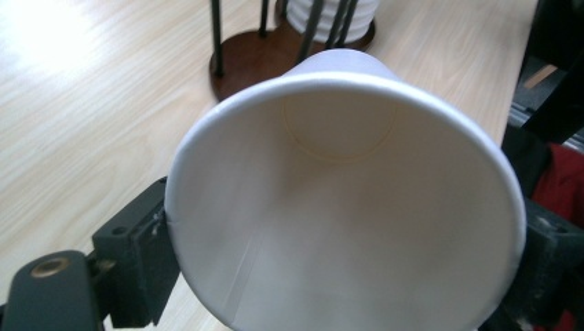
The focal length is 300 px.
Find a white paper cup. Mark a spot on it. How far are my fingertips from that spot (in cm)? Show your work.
Where the fingertips would meet: at (317, 185), depth: about 11.4 cm
White paper cup: at (343, 207), depth: about 12.1 cm
Ahead = object depth - fingertip depth = 12.1 - 11.4 = 0.7 cm
Right of the fingertips: about 1.1 cm
Down from the fingertips: about 0.9 cm
Distance = sqrt(ahead^2 + right^2 + down^2) = sqrt(0.7^2 + 1.1^2 + 0.9^2) = 1.6 cm
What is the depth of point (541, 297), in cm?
6.0
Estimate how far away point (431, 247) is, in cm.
8.5
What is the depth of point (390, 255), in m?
0.09
